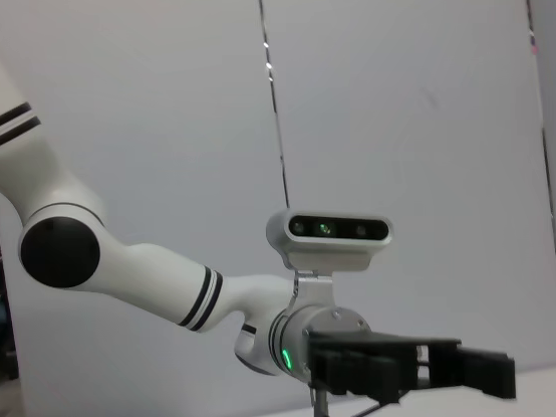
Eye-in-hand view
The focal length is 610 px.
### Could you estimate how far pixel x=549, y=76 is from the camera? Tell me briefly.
Along the camera's viewing axis, pixel x=549, y=76 is 898 mm out.

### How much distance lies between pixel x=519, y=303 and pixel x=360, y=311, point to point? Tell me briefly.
Between pixel x=519, y=303 and pixel x=360, y=311, the distance is 250 mm.

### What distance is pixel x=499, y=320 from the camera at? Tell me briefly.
Along the camera's viewing axis, pixel x=499, y=320 is 933 mm out.

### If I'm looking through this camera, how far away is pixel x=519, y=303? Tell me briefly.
In this image, the depth of pixel x=519, y=303 is roughly 936 mm.

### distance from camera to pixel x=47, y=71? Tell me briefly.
From the lens, pixel x=47, y=71 is about 834 mm away.

